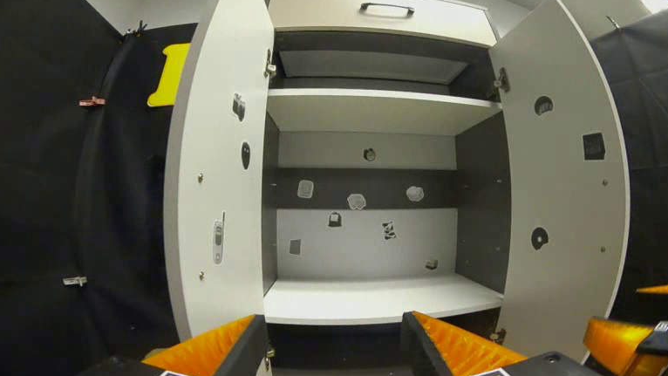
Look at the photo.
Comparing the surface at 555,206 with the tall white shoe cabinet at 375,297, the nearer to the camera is the surface at 555,206.
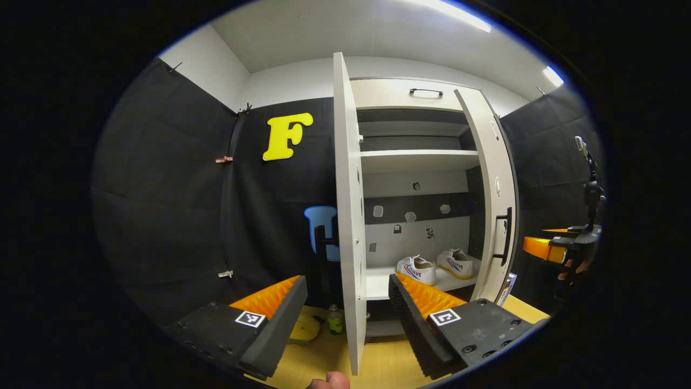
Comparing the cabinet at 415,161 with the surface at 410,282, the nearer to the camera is the surface at 410,282.
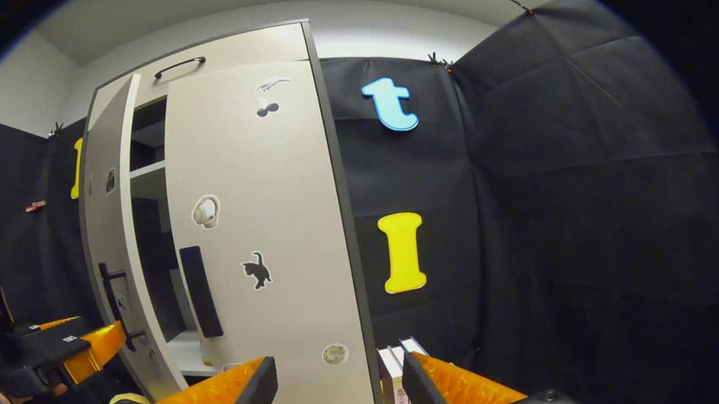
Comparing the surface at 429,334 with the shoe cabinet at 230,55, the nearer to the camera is the shoe cabinet at 230,55.
